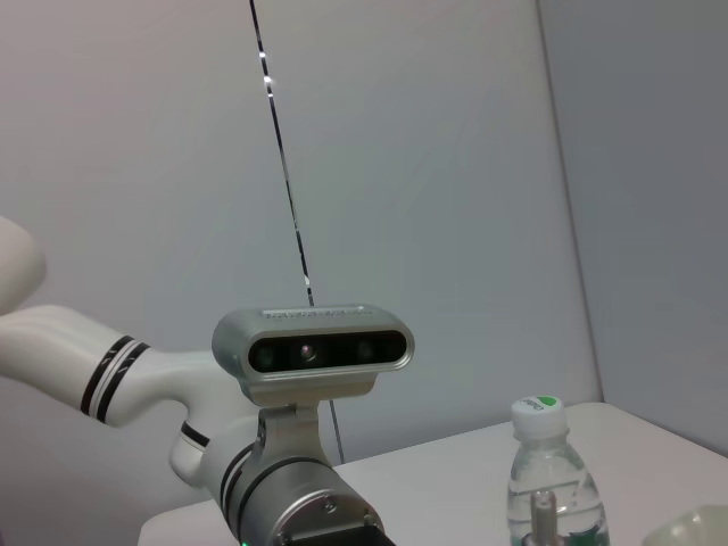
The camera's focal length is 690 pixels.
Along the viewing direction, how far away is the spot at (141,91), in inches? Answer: 31
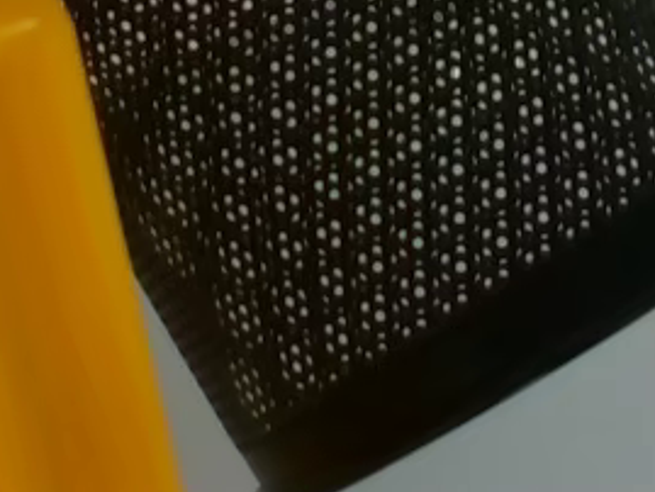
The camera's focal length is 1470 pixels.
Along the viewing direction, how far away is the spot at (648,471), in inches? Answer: 18
